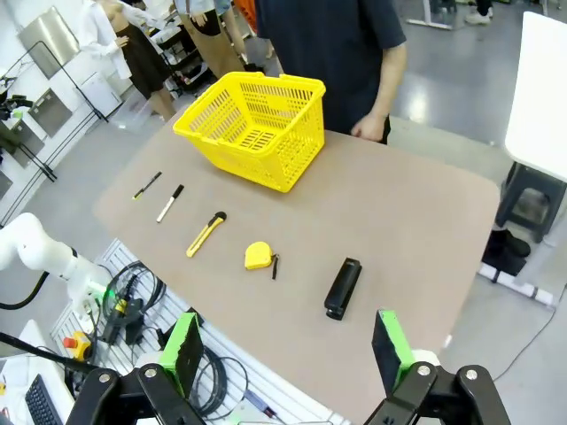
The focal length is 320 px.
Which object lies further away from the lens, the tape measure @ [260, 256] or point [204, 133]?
Point [204, 133].
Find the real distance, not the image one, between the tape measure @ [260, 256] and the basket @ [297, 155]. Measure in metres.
0.249 metres.
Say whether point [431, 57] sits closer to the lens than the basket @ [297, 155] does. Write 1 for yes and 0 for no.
0
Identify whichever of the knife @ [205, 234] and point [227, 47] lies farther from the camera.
Point [227, 47].
